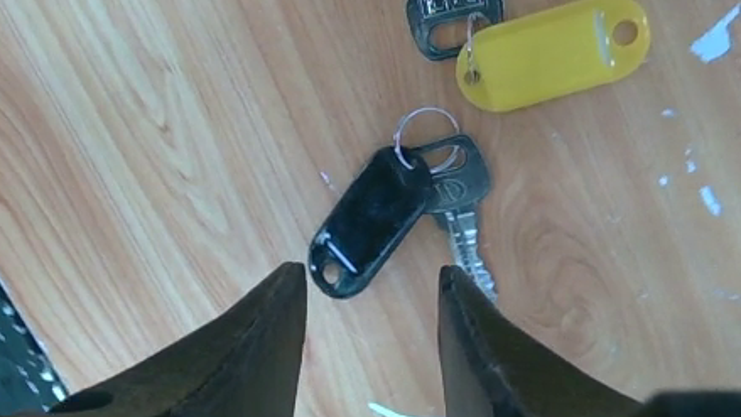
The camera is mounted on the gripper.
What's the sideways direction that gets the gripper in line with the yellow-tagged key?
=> right
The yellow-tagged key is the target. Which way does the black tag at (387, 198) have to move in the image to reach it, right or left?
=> right
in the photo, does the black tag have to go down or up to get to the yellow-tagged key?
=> up
